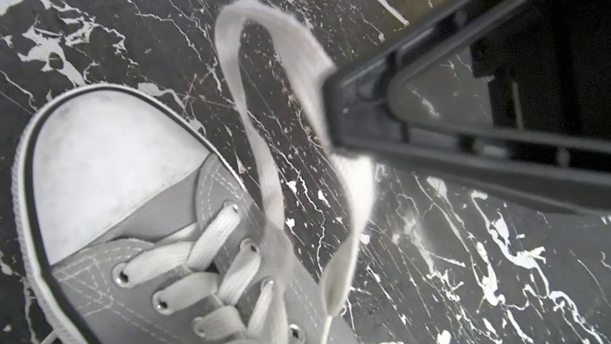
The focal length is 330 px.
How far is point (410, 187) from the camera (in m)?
0.223
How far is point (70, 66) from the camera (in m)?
0.166
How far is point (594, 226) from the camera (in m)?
0.286
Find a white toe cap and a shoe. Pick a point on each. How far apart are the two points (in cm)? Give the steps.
White toe cap: at (115, 151), depth ≈ 11.7 cm
Shoe: at (170, 282), depth ≈ 11.2 cm
Difference across the image ≈ 4.8 cm
Depth difference = 11.7 - 11.2 = 0.5 cm
Straight-line distance = sqrt(difference across the image^2 + depth difference^2) = sqrt(4.8^2 + 0.5^2) = 4.8 cm
